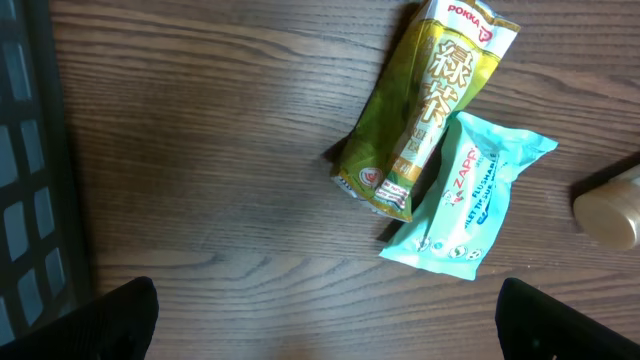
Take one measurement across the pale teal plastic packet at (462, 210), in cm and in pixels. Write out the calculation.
Real size ≈ 11.7 cm
Edge pixels: (431, 271), (506, 128)
Apparent size = √((506 − 431)² + (271 − 128)²) = 161 px
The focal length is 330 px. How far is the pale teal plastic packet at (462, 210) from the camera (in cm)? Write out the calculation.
Depth = focal length × real size ÷ apparent size = 330 × 11.7 ÷ 161 = 24.0 cm
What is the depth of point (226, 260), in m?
0.251
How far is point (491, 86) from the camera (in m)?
0.233
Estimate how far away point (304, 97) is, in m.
0.222
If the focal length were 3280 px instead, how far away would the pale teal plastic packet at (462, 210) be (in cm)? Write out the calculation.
Depth = focal length × real size ÷ apparent size = 3280 × 11.7 ÷ 161 = 238.4 cm
